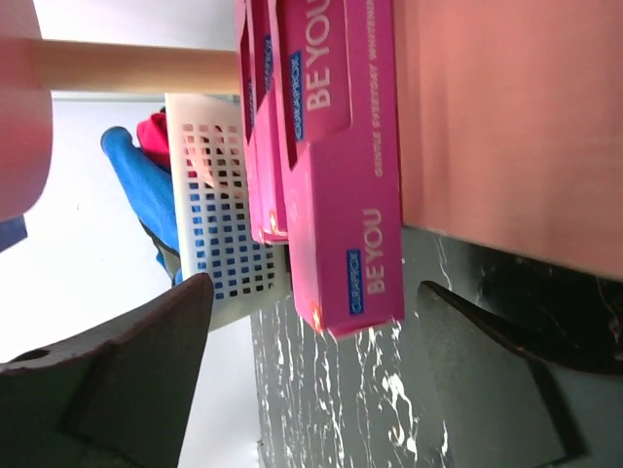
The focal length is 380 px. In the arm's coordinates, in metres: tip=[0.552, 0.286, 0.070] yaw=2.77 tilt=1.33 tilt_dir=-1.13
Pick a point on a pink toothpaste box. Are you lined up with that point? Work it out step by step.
Pink toothpaste box: pixel (334, 73)
Where the gripper would land if lowered vertically: (310, 287)
Offset right in the image ~ 0.016 m
Offset up in the image ~ 0.076 m
Image right, in the arm's axes = (cos(yaw), sin(yaw)) = (cos(2.77), sin(2.77)) = (-0.932, 0.363)
Image up, in the arm's axes = (-sin(yaw), cos(yaw)) = (-0.363, -0.932)
Move = offset right * image right + offset up * image up = 0.016 * (-0.932, 0.363) + 0.076 * (-0.363, -0.932) = (-0.042, -0.065) m
Target = tip + move = (0.552, 0.286) + (-0.042, -0.065) = (0.510, 0.221) m
Distance to move = sqrt((-0.042)**2 + (-0.065)**2) = 0.077 m
Lined up (within 0.02 m)? 0.077 >= 0.02, so no
